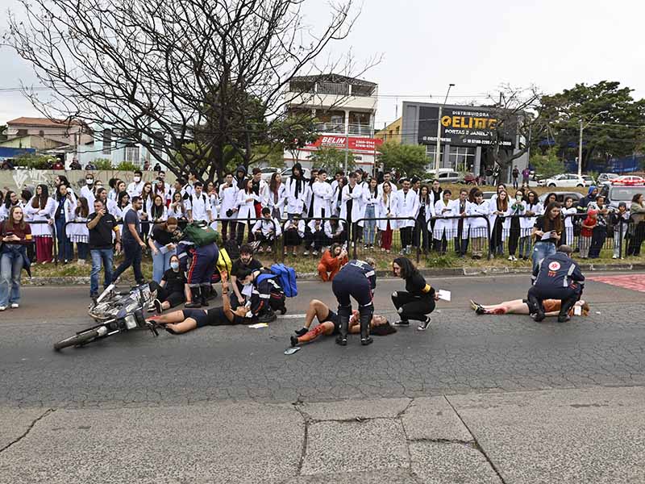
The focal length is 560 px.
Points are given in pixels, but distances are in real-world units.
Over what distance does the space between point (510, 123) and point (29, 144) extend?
181ft

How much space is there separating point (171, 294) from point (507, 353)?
550cm

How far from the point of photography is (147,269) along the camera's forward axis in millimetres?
12477

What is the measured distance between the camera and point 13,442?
4.62 m

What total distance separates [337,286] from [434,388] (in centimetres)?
203

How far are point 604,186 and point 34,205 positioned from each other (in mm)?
24145

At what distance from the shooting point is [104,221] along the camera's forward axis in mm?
10188

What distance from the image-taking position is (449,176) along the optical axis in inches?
1816

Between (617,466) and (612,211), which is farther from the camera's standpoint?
(612,211)

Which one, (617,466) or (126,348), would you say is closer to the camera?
(617,466)

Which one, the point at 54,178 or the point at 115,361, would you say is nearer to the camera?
the point at 115,361

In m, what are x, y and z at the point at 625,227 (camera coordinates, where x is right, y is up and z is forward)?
(7.78, 0.38, 14.32)

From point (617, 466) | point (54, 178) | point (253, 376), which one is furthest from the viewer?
point (54, 178)

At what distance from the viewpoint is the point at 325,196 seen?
46.6 ft

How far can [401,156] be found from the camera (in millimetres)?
48594

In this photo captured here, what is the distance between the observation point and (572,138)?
60656mm

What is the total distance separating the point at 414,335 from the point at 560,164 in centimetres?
5141

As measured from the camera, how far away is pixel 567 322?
8.29 metres

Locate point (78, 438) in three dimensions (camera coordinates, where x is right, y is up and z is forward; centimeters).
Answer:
(-206, -165, 470)

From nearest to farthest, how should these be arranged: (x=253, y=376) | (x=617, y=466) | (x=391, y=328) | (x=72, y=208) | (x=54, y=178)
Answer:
1. (x=617, y=466)
2. (x=253, y=376)
3. (x=391, y=328)
4. (x=72, y=208)
5. (x=54, y=178)

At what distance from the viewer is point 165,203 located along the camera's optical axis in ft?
46.5

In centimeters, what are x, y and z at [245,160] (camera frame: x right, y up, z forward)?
(-218, 229, 1577)

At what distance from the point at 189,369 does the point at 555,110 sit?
5692cm
